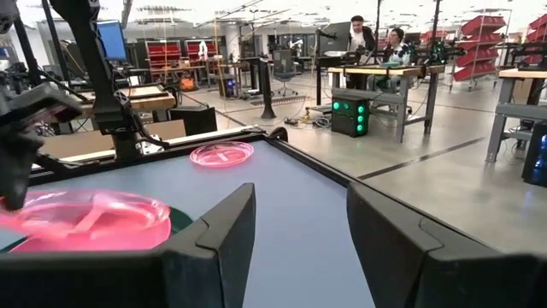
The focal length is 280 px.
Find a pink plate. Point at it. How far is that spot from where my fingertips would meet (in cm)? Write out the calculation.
Where the fingertips would meet: pixel (299, 201), depth ≈ 10.9 cm
Pink plate: pixel (225, 154), depth ≈ 70.6 cm
Forward = object depth − fingertip depth = 70.6 − 10.9 = 59.7 cm
Right of the fingertips ≈ -13.3 cm
Down from the fingertips ≈ -1.8 cm
Distance = √(forward² + right² + down²) = √(59.7² + (-13.3)² + (-1.8)²) = 61.2 cm
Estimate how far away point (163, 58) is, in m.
4.28
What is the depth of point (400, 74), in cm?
269.5
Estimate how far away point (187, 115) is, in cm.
228.6
